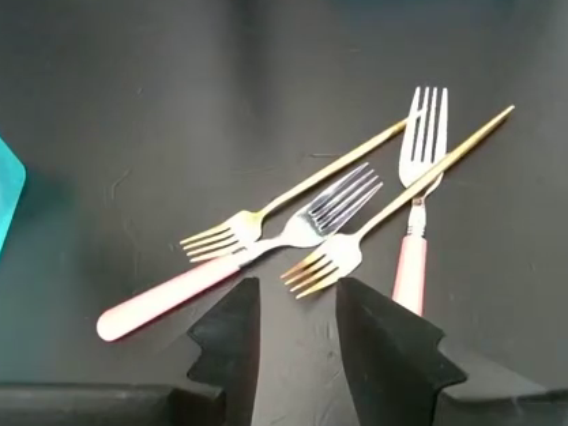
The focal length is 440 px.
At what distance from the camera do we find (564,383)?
224 millimetres

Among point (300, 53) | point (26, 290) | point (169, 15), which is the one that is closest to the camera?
point (26, 290)

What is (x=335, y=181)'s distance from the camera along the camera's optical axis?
293 millimetres

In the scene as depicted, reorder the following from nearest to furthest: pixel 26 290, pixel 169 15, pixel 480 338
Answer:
pixel 480 338 → pixel 26 290 → pixel 169 15

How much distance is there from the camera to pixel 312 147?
30.7 centimetres

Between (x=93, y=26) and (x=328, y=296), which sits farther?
(x=93, y=26)

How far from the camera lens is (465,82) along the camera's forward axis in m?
0.311

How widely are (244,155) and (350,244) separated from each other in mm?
101

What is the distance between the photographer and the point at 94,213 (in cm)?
31.2

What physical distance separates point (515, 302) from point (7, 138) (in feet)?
1.291

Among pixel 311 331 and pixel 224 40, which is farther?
pixel 224 40

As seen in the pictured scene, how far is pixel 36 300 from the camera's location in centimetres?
28.8

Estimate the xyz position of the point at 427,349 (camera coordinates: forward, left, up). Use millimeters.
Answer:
(70, -22, -21)

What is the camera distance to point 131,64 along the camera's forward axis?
0.373 m

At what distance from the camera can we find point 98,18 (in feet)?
1.337

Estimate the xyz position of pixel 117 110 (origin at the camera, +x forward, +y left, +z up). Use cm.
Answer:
(35.1, 13.5, 8.3)

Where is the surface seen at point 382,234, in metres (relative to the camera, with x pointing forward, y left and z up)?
(0.272, -0.059, -0.013)

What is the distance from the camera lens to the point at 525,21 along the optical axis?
327 mm

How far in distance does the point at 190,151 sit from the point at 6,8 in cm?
30.0

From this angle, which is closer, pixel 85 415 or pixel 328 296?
pixel 85 415

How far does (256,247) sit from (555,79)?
8.89 inches

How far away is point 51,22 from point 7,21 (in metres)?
0.055

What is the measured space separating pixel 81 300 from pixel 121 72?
19.9cm
